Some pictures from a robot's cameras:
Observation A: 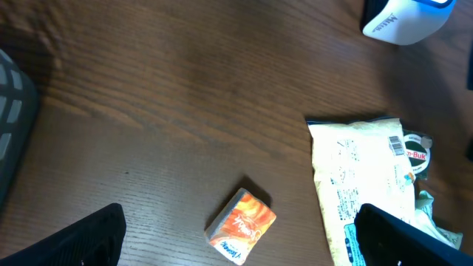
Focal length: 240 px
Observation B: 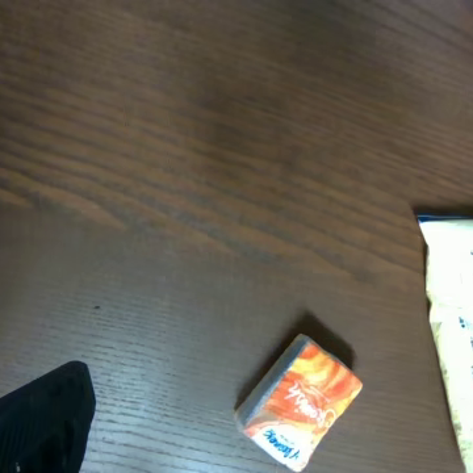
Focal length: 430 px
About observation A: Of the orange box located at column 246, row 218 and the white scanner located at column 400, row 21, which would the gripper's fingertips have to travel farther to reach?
The white scanner
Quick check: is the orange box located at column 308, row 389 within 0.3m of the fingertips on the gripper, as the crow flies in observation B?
Yep
